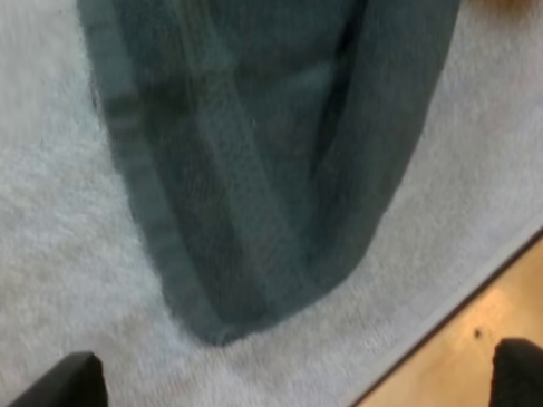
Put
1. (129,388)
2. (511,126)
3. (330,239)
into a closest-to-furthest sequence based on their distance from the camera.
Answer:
(129,388), (330,239), (511,126)

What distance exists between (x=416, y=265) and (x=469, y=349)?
5.5 centimetres

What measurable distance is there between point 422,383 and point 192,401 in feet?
0.414

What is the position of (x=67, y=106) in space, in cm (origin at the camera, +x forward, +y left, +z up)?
(33.9, 10.1, 4.8)

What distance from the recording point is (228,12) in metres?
0.371

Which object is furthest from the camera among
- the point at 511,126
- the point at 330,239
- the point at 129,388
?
the point at 511,126

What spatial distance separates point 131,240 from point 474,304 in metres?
0.196

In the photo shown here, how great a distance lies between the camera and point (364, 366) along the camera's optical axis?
36.3 cm

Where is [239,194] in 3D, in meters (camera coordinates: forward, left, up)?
(0.357, 0.017, 0.005)

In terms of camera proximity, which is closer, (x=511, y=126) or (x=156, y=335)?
(x=156, y=335)

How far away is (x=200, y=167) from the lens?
353 mm

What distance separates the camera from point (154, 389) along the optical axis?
32.8 centimetres

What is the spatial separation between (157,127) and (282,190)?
0.074m

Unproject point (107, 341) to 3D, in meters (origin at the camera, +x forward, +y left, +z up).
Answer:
(0.325, 0.078, -0.066)

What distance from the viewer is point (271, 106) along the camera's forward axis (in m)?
0.371

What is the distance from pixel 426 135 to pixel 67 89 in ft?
0.665

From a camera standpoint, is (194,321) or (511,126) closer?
(194,321)

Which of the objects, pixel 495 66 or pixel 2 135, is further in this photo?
pixel 495 66

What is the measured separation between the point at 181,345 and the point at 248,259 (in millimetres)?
55

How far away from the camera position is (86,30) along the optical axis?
34.9cm

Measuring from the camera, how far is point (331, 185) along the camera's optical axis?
14.74 inches

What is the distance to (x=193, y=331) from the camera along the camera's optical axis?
1.111 feet

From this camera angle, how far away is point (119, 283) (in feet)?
1.087
